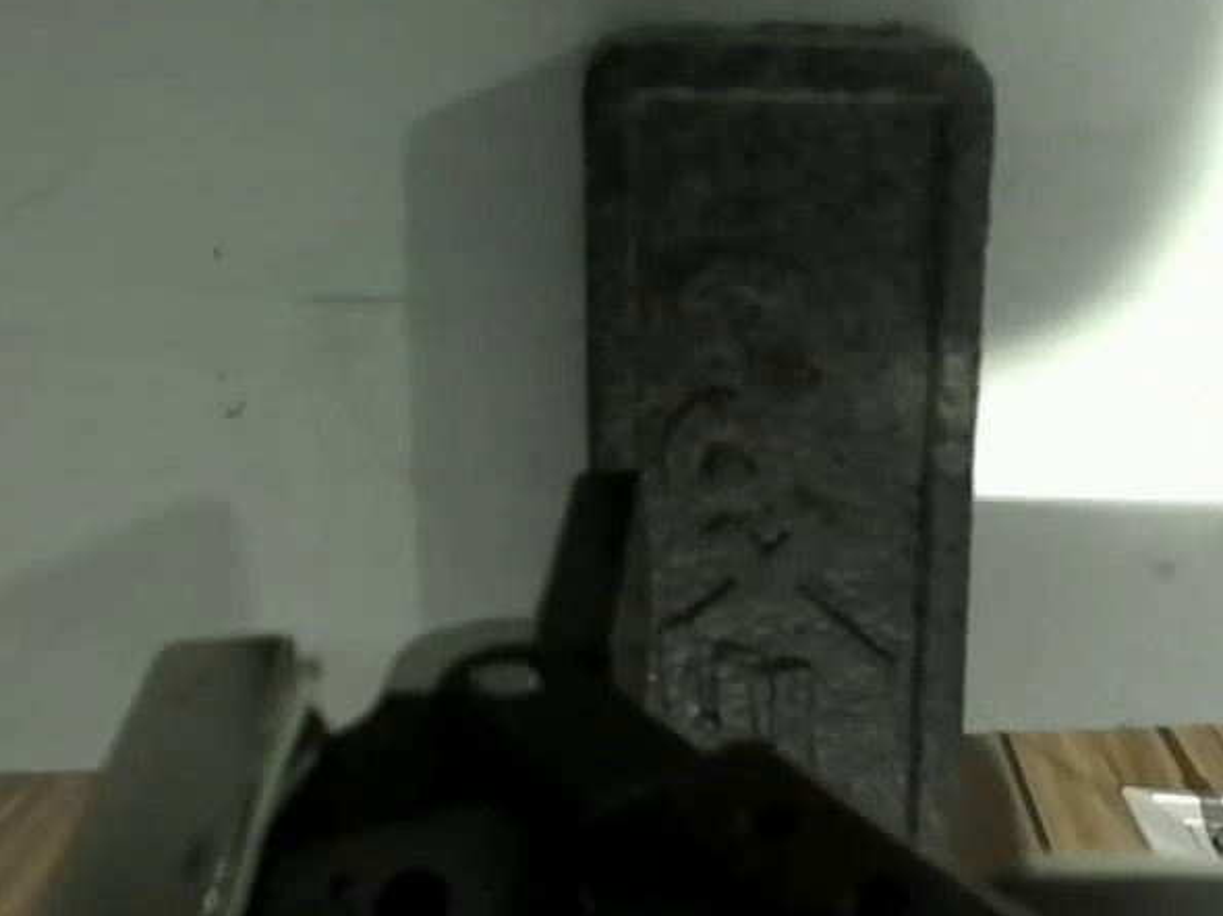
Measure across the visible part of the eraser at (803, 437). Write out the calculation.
Physical size ≈ 4.8 cm
Opposite edges: (589, 437), (975, 437)
Size in pixels = 975 − 589 = 386 px
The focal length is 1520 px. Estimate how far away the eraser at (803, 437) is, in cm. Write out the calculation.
Depth = focal length × physical size / size in pixels = 1520 × 4.8 / 386 = 18.9 cm
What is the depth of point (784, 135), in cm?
18.1
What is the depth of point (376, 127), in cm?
20.8
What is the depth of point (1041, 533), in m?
0.219
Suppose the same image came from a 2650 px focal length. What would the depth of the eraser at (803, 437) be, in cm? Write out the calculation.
Depth = focal length × physical size / size in pixels = 2650 × 4.8 / 386 = 33.0 cm
